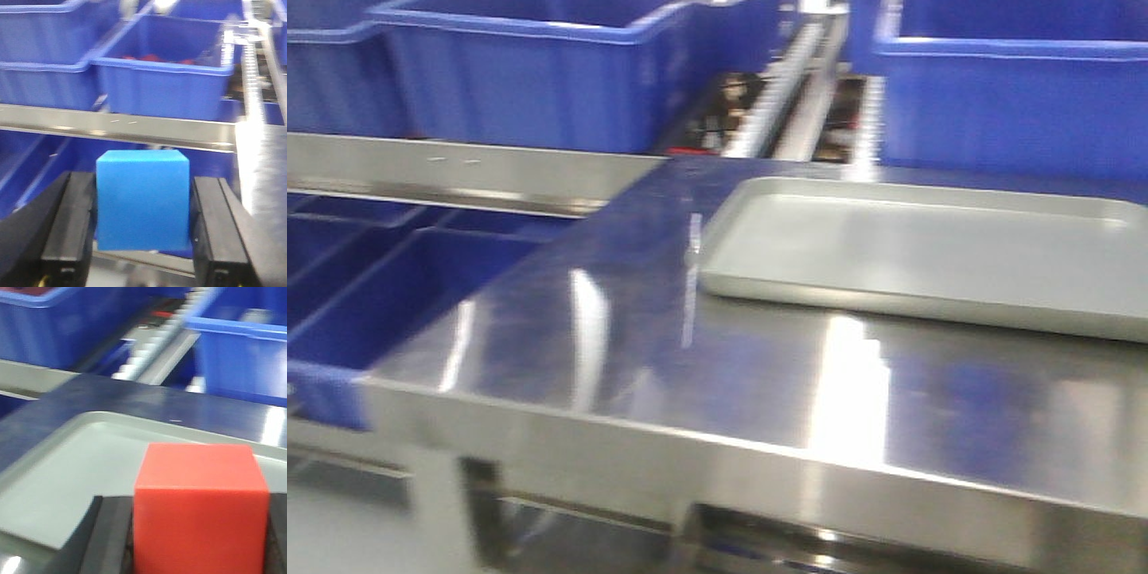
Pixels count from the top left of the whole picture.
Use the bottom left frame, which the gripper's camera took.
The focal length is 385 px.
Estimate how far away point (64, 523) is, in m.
0.419
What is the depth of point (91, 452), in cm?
52.3
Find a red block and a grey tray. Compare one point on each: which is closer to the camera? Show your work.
Red block: pixel (200, 535), depth ≈ 10.0 cm
Grey tray: pixel (56, 469), depth ≈ 49.3 cm
Compare the depths: 10.0 < 49.3
Answer: red block
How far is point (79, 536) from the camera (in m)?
0.094
